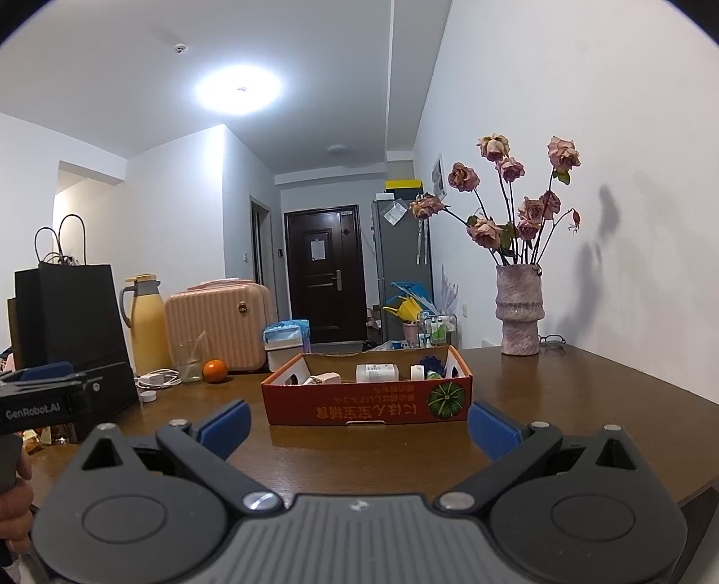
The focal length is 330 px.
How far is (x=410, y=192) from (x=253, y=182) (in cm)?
195.7

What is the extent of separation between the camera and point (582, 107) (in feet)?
1.924

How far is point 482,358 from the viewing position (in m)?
0.822

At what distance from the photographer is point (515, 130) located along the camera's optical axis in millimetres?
1021

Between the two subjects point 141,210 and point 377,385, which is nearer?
point 377,385

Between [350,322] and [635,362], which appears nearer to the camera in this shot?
[635,362]

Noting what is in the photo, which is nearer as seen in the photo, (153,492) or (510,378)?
(153,492)

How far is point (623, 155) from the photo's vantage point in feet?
1.625

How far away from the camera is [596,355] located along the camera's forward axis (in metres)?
0.709

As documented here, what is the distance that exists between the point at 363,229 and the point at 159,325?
443.9 cm

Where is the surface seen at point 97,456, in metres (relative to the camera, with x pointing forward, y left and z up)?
(0.062, 0.069, -0.035)

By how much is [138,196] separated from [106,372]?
3.330 metres

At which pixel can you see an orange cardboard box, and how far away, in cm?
(360, 407), 48.9 cm

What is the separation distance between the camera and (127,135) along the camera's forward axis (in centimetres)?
235.5

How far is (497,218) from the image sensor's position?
139.7cm

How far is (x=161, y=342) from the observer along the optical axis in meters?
0.874

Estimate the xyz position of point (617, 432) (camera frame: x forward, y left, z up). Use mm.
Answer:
(71, -73, -31)

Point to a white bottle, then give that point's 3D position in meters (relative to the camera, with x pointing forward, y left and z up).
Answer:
[376, 372], at (0.640, -0.030, -0.092)

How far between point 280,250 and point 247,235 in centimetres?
129.3
